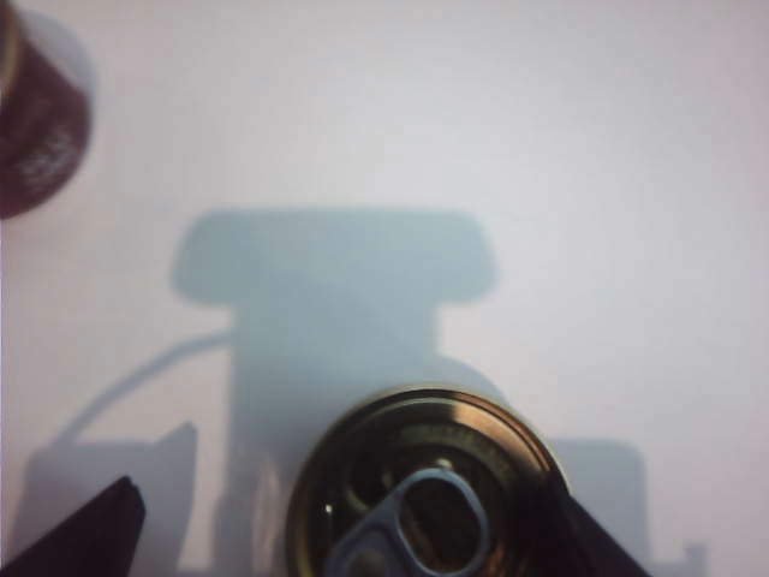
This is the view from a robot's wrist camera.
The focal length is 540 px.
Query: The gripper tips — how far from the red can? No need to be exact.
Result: About 4 inches.
